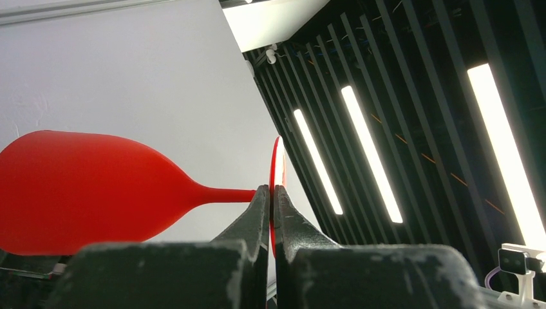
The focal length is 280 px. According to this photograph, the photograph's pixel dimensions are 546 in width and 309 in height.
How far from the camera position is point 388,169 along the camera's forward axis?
7.015 ft

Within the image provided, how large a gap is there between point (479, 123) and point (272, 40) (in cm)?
156.2

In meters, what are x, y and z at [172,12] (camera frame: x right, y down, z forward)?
(-0.340, -0.462, 0.893)

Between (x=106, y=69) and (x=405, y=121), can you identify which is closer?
(x=106, y=69)

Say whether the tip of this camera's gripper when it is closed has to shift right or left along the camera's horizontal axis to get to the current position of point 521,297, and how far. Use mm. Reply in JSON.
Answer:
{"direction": "right", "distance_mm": 445}

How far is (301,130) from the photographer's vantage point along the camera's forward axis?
271.0 centimetres

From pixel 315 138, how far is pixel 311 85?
49.2 centimetres

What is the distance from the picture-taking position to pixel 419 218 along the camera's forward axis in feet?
6.61

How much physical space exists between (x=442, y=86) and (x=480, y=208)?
2.474ft

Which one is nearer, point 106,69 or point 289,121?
point 106,69

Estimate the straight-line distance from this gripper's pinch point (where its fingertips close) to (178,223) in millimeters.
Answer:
782

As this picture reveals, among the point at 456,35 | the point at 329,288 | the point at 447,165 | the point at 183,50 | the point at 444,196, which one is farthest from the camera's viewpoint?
the point at 444,196

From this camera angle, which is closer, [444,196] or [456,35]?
[456,35]

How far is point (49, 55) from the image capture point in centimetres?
73.9

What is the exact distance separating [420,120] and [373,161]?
1.641 ft

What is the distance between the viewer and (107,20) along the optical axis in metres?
0.81

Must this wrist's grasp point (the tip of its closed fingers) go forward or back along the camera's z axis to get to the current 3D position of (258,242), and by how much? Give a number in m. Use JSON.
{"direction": "back", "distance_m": 0.074}

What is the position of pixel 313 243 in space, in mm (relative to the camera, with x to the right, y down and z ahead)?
(10, 24, 76)

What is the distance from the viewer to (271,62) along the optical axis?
262.6 cm

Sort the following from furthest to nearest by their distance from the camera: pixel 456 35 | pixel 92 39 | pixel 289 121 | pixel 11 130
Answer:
1. pixel 289 121
2. pixel 456 35
3. pixel 92 39
4. pixel 11 130

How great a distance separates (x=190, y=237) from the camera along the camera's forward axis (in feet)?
2.81

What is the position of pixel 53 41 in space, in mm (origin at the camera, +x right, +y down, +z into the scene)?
(-606, -309, 746)

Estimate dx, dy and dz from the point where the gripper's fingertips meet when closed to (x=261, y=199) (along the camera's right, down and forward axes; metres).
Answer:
(-0.005, 0.000, -0.031)

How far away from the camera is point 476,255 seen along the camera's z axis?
1790 mm

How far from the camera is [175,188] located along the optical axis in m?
0.16

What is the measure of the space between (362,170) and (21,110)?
7.060ft

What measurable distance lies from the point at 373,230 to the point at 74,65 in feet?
8.00
